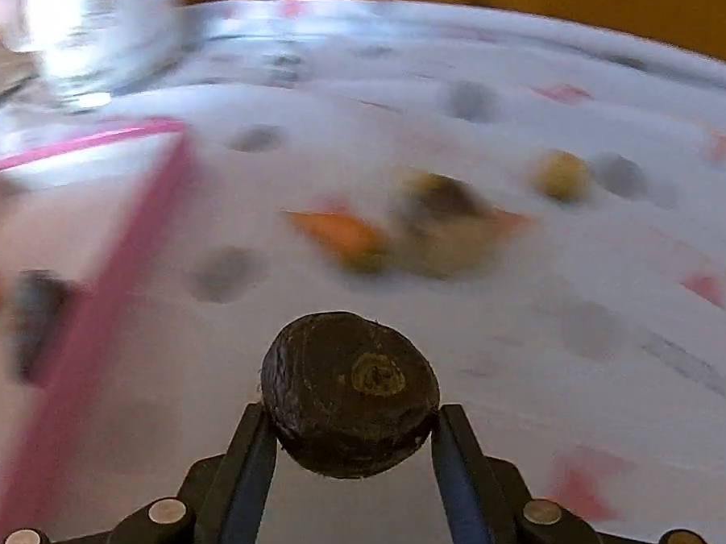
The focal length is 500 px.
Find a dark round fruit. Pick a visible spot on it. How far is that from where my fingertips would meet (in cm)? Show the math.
Where the fingertips would meet: at (355, 420), depth ≈ 12.9 cm
Dark round fruit: at (347, 389), depth ≈ 10.8 cm
Ahead = object depth - fingertip depth = 10.8 - 12.9 = -2.1 cm
Right of the fingertips ≈ -0.2 cm
Down from the fingertips ≈ -1.3 cm
Total distance = √(ahead² + right² + down²) = √((-2.1)² + (-0.2)² + (-1.3)²) = 2.5 cm
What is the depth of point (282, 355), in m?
0.114
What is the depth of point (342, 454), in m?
0.102
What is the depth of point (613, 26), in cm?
33.9
